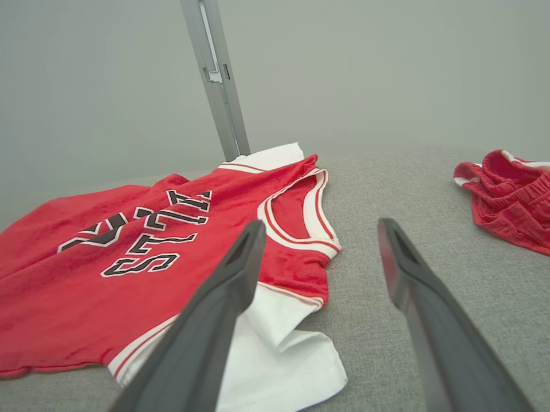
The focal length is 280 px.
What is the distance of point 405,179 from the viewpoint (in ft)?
1.19

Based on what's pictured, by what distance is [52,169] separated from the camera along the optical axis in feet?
2.90

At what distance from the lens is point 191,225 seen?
1.090 feet

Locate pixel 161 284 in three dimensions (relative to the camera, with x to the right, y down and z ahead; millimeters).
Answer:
(-99, 69, 263)

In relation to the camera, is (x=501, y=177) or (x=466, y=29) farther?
(x=466, y=29)

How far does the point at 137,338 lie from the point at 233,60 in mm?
664

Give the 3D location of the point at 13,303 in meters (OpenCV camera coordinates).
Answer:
(-0.231, 0.086, 0.268)

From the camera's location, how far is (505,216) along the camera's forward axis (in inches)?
9.33

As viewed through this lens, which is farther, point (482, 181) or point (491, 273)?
point (482, 181)

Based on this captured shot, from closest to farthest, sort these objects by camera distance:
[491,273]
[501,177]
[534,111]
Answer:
[491,273]
[501,177]
[534,111]

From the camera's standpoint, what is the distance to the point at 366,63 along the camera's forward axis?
0.67 m

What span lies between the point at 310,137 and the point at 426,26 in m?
0.38

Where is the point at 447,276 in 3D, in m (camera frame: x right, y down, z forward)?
(0.144, 0.060, 0.221)

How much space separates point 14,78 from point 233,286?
98.3 cm

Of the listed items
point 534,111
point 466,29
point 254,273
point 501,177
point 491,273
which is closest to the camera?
point 254,273

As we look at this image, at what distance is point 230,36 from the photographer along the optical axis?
67.3cm

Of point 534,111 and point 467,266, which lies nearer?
point 467,266

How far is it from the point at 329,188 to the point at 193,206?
0.17m

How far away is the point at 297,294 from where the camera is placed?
203mm

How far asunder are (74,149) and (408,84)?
3.017 ft

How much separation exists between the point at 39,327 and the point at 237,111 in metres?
0.63

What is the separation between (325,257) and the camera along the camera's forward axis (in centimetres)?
24.6

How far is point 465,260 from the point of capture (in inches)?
9.10
